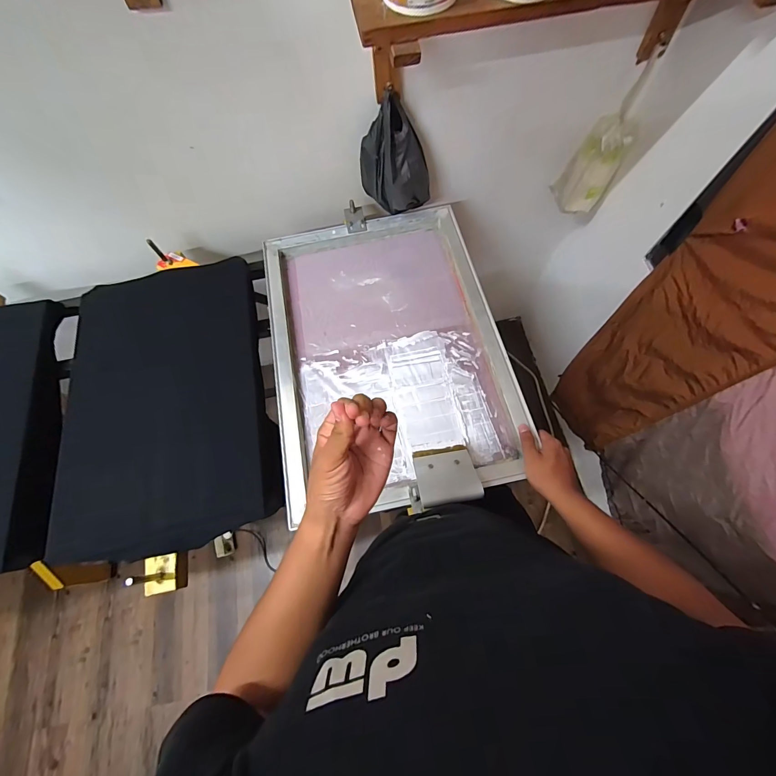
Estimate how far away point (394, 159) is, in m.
0.76
